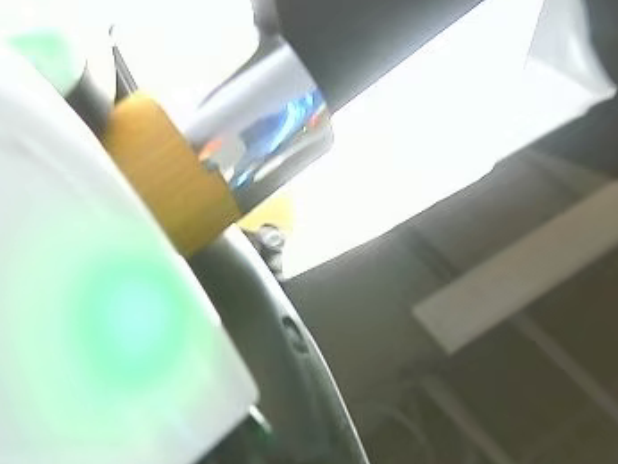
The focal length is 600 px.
> Does the spot at pixel (583, 2) lie farther from the camera than the spot at pixel (383, 334)? True or false?
false
> What's the z-distance of the spot at pixel (518, 354) from the camera? No need to be exact. Reply in plain English.
Depth: 2.1 m.
> How far is the spot at pixel (324, 336) from me, looking through this camera? No need to be exact. Reply in plain English.
2.0 m from the camera.
> What is the distance between the camera and the spot at pixel (450, 375)? No need to be exact. Reply in plain English.
Close to 2.1 m.
> Camera distance of the spot at pixel (547, 372)? No need to be exact. Reply in plain English.
The depth is 2.1 m.
